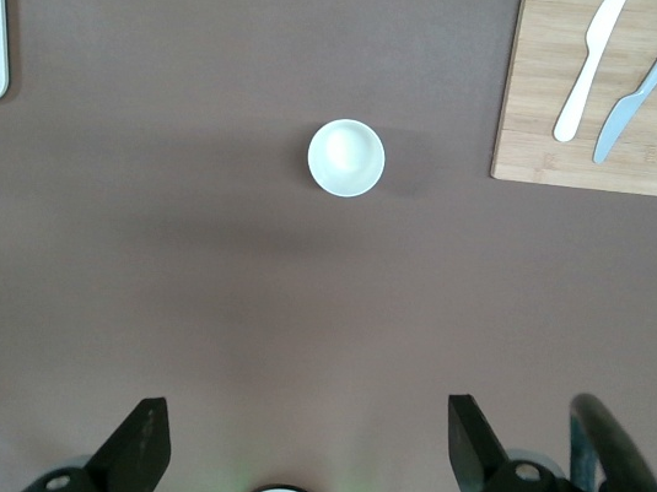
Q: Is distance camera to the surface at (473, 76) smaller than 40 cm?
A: No
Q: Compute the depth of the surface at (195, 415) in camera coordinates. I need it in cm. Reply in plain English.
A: The camera is separated from the surface at (195, 415) by 67 cm.
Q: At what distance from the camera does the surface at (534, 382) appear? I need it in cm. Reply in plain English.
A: The range from the camera to the surface at (534, 382) is 62 cm.
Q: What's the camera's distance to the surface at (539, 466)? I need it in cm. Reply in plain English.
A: The photo places the surface at (539, 466) at a depth of 10 cm.
